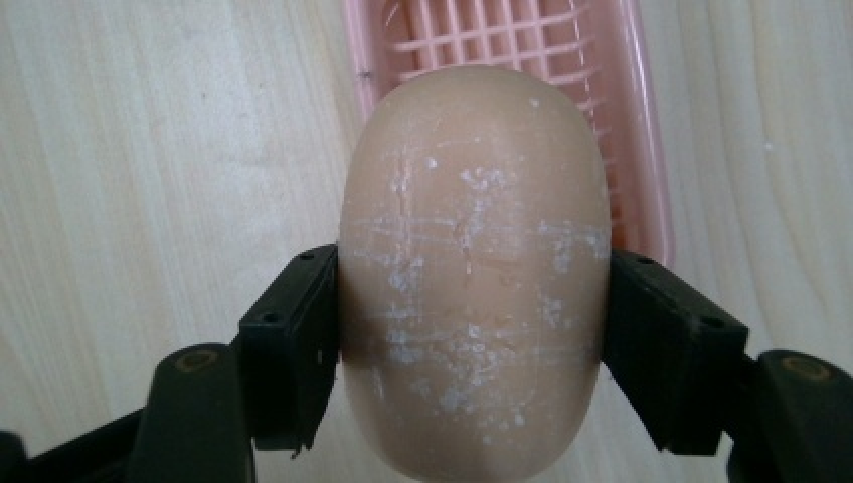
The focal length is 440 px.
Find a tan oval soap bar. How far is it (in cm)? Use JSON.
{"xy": [475, 222], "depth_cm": 7.4}
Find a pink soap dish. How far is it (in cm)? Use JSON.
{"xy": [570, 41], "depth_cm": 15.7}
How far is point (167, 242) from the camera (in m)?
0.16
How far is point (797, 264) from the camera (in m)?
0.16
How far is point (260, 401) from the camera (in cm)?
6.8
